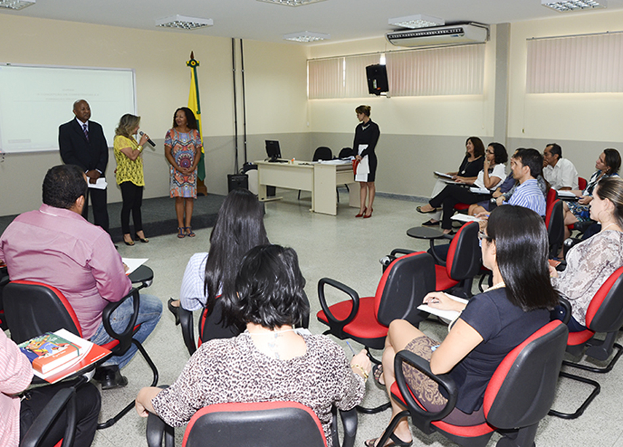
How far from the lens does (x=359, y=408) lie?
2682 mm

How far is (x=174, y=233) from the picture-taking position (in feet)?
22.2

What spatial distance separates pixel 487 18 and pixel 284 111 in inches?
167

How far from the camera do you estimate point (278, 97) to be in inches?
394

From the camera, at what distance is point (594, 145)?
708 cm

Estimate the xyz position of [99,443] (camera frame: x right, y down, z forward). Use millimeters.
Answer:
(-986, 1027, 2451)

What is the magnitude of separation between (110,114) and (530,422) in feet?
24.0

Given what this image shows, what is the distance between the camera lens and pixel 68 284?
2430 millimetres

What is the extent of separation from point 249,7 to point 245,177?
3138 mm

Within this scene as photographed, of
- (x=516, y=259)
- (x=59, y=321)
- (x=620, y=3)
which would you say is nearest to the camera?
(x=516, y=259)

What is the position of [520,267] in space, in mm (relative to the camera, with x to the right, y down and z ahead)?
(714, 152, 1797)

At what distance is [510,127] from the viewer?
787 centimetres

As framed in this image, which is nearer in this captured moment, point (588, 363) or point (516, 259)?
point (516, 259)

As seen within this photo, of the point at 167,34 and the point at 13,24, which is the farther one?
the point at 167,34

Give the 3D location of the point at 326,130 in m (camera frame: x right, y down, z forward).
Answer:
(0.29, -1.84, 10.38)

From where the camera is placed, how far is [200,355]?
4.61ft

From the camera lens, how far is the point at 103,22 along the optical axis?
7371 millimetres

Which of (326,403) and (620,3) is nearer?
(326,403)

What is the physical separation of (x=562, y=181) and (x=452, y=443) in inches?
181

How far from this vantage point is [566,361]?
123 inches

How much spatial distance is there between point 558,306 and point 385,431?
1.09 m

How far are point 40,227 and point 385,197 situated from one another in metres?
7.57

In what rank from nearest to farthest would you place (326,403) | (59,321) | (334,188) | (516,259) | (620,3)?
(326,403) < (516,259) < (59,321) < (620,3) < (334,188)
